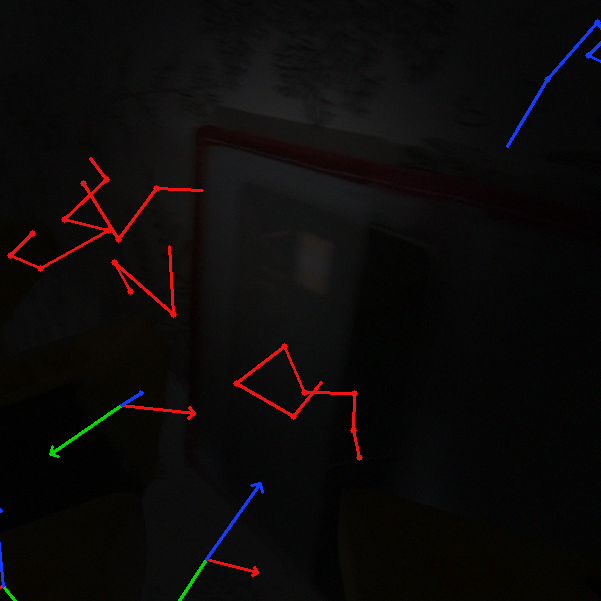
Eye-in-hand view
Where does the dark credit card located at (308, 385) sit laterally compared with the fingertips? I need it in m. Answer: About 0.015 metres right.
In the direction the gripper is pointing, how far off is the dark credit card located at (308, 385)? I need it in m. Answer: 0.038 metres from the fingertips.
